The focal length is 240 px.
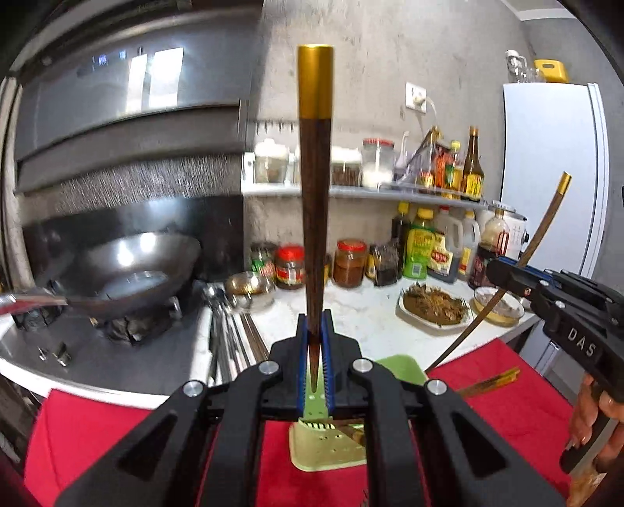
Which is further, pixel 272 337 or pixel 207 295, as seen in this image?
pixel 207 295

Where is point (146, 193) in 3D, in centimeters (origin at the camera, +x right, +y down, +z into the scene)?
(-45.1, -18.9, 52.5)

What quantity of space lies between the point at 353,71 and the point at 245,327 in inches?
29.62

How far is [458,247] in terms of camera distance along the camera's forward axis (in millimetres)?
727

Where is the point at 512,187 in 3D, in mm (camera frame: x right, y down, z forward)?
(900, -338, 757)

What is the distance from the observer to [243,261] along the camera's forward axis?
0.672 metres

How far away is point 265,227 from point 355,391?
0.620 metres

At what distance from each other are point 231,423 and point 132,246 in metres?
0.648

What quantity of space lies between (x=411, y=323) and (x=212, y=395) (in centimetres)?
55.8

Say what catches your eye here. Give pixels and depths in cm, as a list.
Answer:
- holder [332, 448]: 19.3 cm

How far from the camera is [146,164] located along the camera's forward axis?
496 mm

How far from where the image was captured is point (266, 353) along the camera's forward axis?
16.88 inches

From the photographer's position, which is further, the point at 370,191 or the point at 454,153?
the point at 454,153

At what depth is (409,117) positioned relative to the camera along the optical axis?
626 millimetres

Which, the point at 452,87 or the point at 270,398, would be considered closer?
the point at 270,398

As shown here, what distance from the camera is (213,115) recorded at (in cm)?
47.5

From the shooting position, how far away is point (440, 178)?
646mm

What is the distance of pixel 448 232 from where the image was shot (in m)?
0.733
